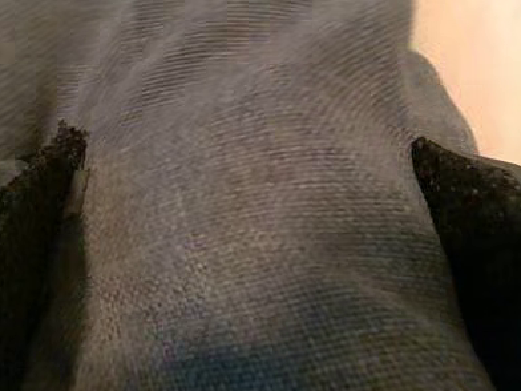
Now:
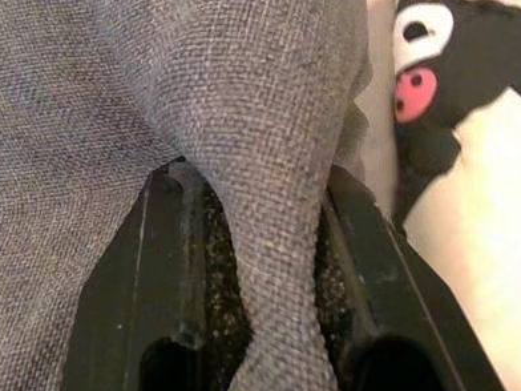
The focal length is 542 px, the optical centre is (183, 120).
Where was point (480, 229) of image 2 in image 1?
out of view
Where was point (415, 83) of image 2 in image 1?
out of view
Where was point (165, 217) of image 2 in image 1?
on the gripper
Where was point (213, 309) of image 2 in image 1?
on the gripper
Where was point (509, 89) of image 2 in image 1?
out of view
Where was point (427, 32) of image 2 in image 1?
out of view
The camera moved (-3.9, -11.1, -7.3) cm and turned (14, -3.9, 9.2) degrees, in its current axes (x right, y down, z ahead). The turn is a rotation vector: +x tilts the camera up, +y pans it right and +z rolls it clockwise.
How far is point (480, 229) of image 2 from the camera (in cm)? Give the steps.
Match in image 1: out of view, so can't triangulate
Depth ≈ 26.2 cm
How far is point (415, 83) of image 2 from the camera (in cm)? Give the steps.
Match in image 1: out of view, so can't triangulate
Depth ≈ 34.6 cm
